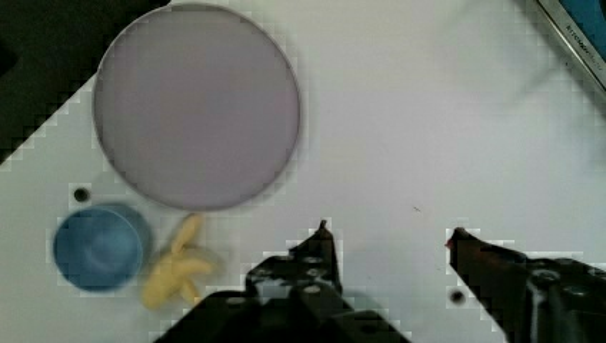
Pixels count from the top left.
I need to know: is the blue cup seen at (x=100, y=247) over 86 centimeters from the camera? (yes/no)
No
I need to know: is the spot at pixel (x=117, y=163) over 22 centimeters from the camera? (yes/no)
Yes
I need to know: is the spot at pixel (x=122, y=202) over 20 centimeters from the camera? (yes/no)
Yes
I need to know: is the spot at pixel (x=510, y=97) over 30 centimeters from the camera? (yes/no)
Yes
